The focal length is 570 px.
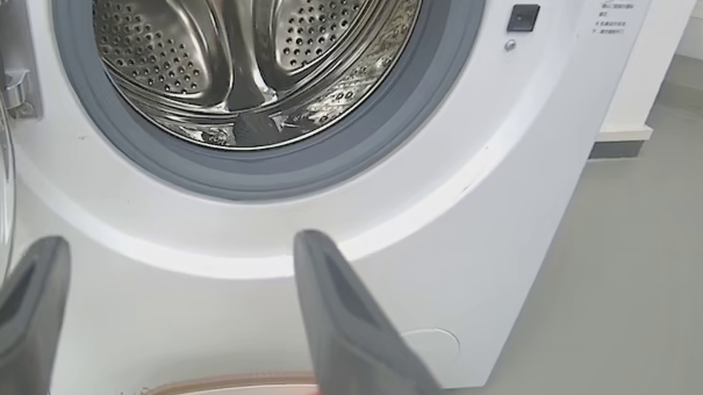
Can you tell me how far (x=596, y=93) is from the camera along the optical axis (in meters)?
0.549

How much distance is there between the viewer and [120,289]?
524mm

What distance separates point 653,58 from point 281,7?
854 millimetres

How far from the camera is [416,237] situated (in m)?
0.586

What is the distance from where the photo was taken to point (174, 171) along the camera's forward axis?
49.5 cm

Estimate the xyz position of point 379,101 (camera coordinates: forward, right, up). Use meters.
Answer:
(0.549, 0.022, 0.088)

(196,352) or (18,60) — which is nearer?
(18,60)

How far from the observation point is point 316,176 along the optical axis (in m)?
0.539

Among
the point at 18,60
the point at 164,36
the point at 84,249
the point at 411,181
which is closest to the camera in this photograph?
the point at 18,60

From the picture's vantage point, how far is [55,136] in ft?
1.453

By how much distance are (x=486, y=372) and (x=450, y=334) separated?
101 millimetres

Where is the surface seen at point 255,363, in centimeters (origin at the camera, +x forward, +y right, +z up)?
(62.9, -10.7, -18.5)

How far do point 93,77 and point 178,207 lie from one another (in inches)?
5.65

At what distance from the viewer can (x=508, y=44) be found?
0.521 meters

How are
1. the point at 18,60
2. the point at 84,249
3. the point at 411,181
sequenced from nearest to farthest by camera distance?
the point at 18,60 < the point at 84,249 < the point at 411,181

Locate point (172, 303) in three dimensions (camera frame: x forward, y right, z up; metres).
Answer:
(0.549, -0.178, -0.107)

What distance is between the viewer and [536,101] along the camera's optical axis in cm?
54.4

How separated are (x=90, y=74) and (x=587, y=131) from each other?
17.12 inches

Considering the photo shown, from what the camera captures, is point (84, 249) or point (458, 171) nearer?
point (84, 249)

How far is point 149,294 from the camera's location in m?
0.537

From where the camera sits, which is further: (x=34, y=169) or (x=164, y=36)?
(x=164, y=36)

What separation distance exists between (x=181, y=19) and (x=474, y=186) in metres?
0.464
